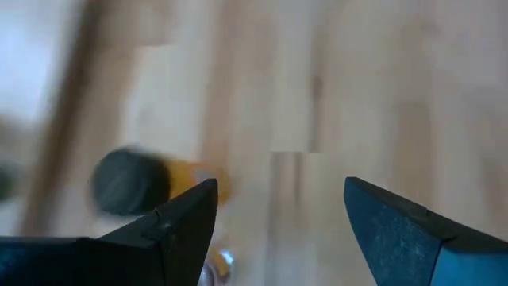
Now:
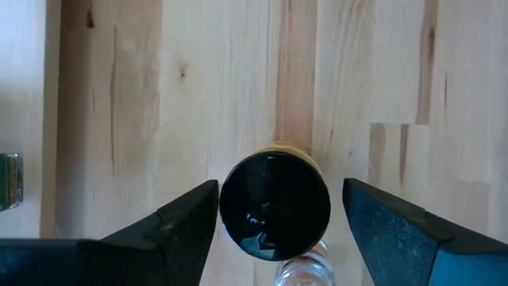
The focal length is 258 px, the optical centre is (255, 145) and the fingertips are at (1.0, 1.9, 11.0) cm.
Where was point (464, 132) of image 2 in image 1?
[347, 158]
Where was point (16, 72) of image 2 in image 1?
[18, 108]
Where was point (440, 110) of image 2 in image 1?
[327, 140]
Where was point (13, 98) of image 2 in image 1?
[14, 127]
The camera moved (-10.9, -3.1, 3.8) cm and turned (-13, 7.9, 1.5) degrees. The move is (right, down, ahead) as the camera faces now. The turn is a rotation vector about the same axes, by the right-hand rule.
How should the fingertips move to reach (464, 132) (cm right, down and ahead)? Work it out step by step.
Match in image 1: (347, 158)
Lens distortion: small
Without the rotation = (347, 158) rotated by (13, -7.9, -1.5) degrees = (309, 98)
Parallax in x = 309 - 464 = -155 px
Pixels from centre = 309 - 255 = 54 px
Depth = (focal length * move right - pixels from centre * move ahead) / parallax = (258 * (-10.9) - 54 * 3.8) / (-155) = (-2812.2 - 205.2) / (-155) = -3017.4 / (-155) = 19.5 cm
Right of the camera: about 16.0 cm
Down from the camera: about -1.0 cm
Offset = (right, down, depth) - fingertips = (16.0, -1.0, 19.5) - (1.0, 1.9, 11.0) = (15.0, -2.9, 8.5) cm
Is that point where the fingertips would close? no
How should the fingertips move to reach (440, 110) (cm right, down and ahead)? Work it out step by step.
Match in image 1: (327, 140)
Lens distortion: small
Without the rotation = (327, 140) rotated by (13, -7.9, -1.5) degrees = (290, 80)
Parallax in x = 290 - 440 = -150 px
Pixels from centre = 290 - 255 = 35 px
Depth = (focal length * move right - pixels from centre * move ahead) / parallax = (258 * (-10.9) - 35 * 3.8) / (-150) = (-2812.2 - 133) / (-150) = -2945.2 / (-150) = 19.6 cm
Right of the camera: about 14.3 cm
Down from the camera: about -2.7 cm
Offset = (right, down, depth) - fingertips = (14.3, -2.7, 19.6) - (1.0, 1.9, 11.0) = (13.3, -4.6, 8.6) cm
Is that point where the fingertips would close? no
